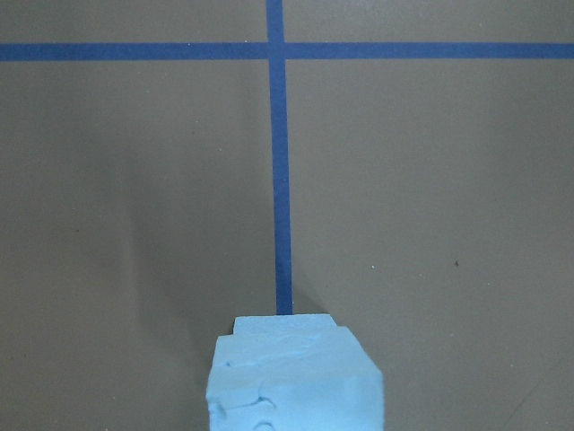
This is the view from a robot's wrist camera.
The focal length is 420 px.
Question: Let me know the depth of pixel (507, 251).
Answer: The camera is 10.8 in from pixel (507, 251).

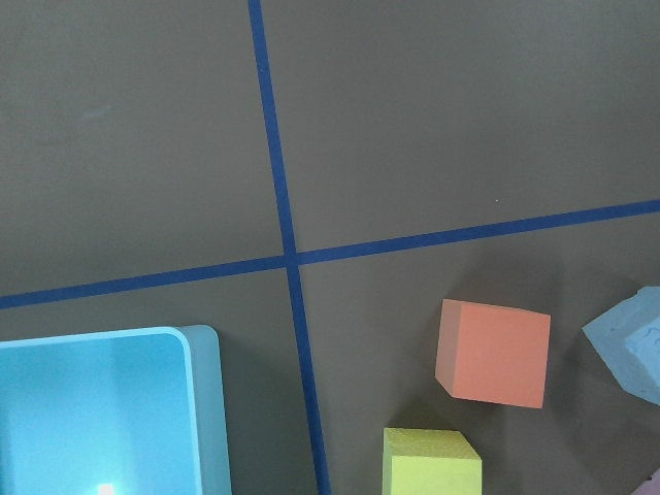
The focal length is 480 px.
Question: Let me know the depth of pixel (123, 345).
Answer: The camera is 15.0 in from pixel (123, 345).

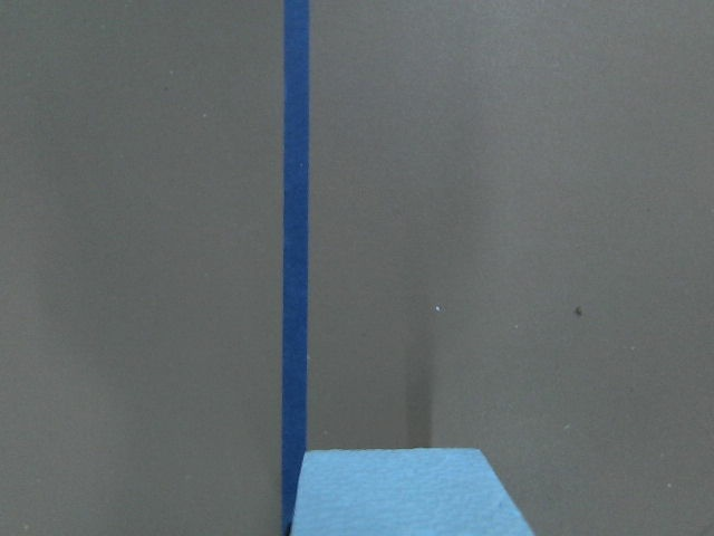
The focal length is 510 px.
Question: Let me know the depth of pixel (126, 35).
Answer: The camera is 8.0 in from pixel (126, 35).

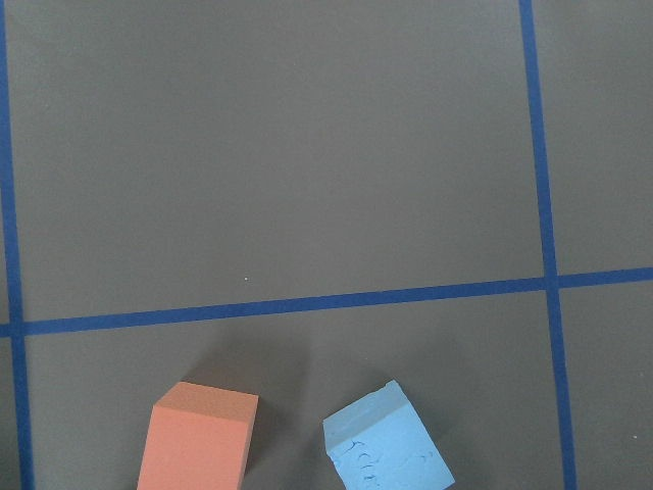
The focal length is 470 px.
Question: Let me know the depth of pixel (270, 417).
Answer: The camera is 13.8 in from pixel (270, 417).

